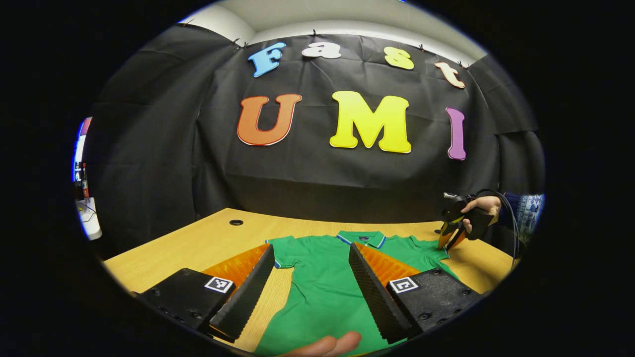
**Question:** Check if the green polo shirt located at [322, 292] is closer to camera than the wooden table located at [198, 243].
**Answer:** Yes.

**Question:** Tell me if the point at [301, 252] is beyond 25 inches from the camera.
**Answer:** No.

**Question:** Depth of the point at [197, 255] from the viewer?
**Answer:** Approx. 0.262 meters.

